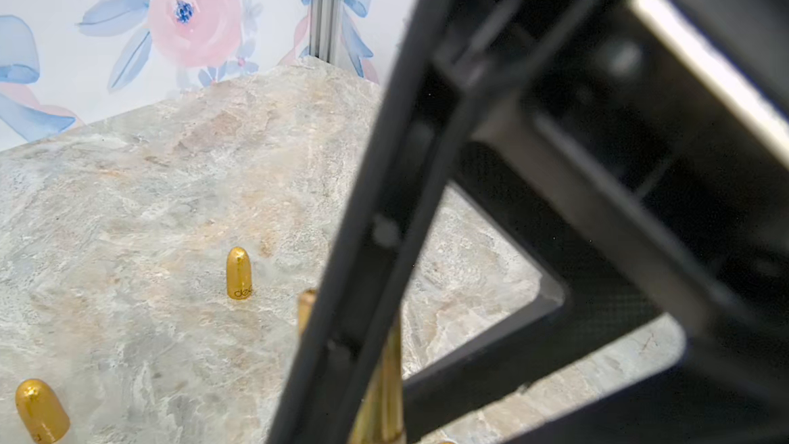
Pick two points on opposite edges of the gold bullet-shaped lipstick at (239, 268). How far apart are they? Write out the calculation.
True size: about 4.0 cm
Opposite edges: (239, 247), (239, 299)
Size in pixels = 299 - 247 = 52 px
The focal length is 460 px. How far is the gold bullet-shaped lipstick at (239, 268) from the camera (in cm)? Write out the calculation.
Distance = focal length * true size / size in pixels = 460 * 4.0 / 52 = 35.4 cm
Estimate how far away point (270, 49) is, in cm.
71.0
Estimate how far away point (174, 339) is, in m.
0.323
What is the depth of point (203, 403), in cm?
29.1
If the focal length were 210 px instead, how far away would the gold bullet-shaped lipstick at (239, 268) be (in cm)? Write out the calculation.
Distance = focal length * true size / size in pixels = 210 * 4.0 / 52 = 16.2 cm
